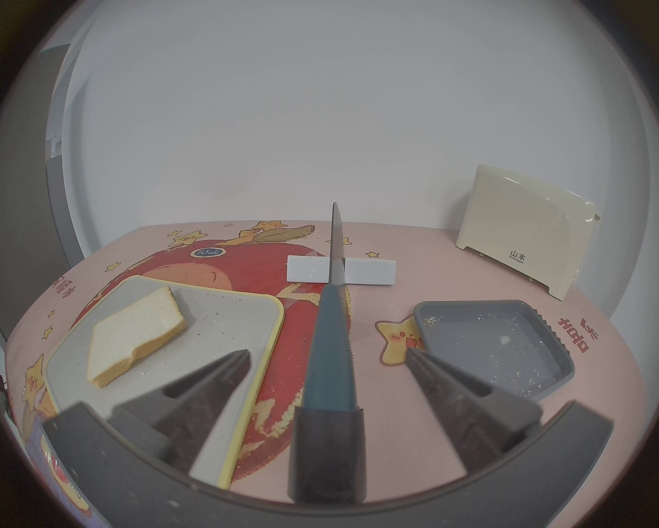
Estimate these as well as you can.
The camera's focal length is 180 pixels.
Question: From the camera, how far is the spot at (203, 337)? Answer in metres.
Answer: 0.116 m

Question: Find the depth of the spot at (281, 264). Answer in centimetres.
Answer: 22.2 cm

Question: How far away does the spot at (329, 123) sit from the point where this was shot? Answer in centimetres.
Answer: 29.2 cm

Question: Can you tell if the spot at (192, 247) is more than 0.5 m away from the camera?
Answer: no

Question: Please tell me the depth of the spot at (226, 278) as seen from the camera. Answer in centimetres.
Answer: 18.9 cm

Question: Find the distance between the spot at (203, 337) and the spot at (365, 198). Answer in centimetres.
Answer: 36.1 cm

